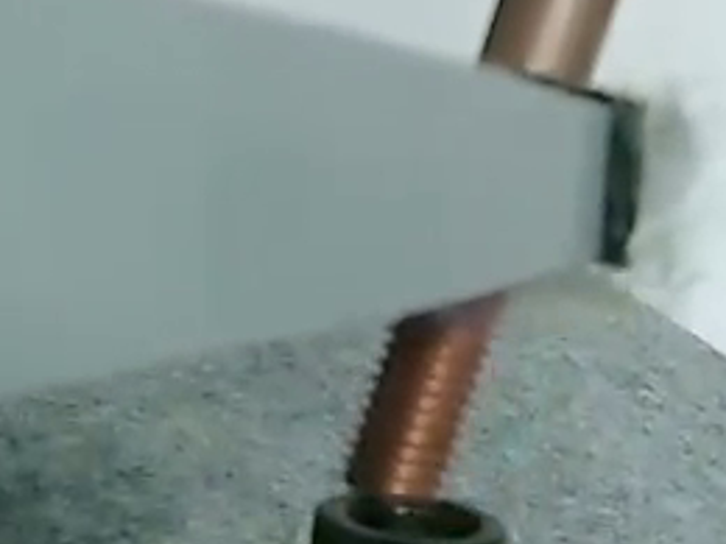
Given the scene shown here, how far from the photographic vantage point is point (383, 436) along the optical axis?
13.9 centimetres

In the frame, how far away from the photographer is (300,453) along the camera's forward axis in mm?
348

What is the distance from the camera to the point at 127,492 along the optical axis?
313mm

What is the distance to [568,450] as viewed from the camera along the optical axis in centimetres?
39.1

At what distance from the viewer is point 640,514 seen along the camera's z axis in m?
0.37

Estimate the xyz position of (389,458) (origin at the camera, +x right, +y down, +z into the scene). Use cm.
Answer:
(0.3, 2.1, 13.8)

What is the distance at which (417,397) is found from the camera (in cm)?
13.7

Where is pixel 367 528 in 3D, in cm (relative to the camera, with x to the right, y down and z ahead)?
(0.0, 2.6, 12.7)

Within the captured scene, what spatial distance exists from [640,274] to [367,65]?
0.41 metres

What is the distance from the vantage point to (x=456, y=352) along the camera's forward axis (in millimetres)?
137

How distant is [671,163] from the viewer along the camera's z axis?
1.599 ft

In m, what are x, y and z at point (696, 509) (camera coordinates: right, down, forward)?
(0.104, 0.074, 0.384)

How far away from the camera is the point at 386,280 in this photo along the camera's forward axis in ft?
0.37
